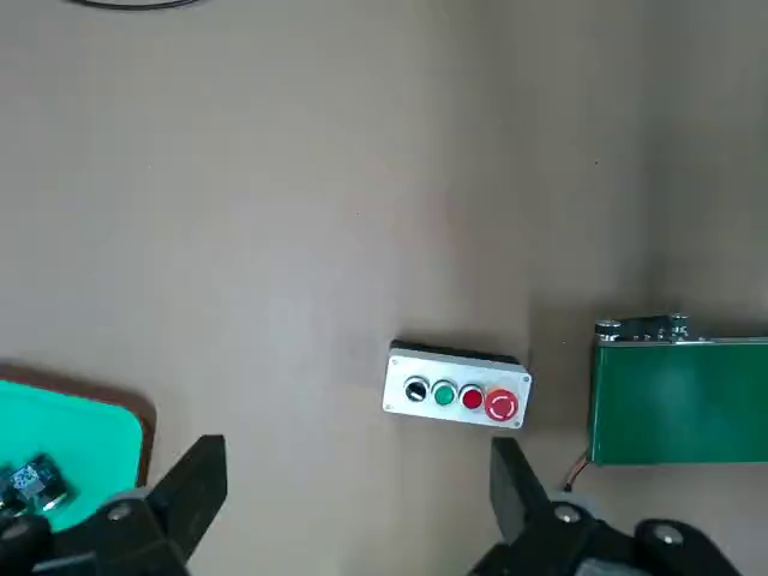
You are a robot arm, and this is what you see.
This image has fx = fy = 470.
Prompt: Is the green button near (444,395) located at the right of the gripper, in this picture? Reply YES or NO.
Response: YES

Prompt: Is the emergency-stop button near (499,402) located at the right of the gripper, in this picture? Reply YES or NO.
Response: YES

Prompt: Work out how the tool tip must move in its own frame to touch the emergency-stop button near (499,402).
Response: Right: 5.2 in, then down: 4.8 in, then forward: 14.5 in

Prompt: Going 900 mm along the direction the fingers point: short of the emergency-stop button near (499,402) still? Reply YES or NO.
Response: NO

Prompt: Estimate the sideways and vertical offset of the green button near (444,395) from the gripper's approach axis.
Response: Right: 2.8 in, then down: 4.6 in

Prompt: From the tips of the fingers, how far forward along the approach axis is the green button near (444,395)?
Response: Roughly 14.9 in

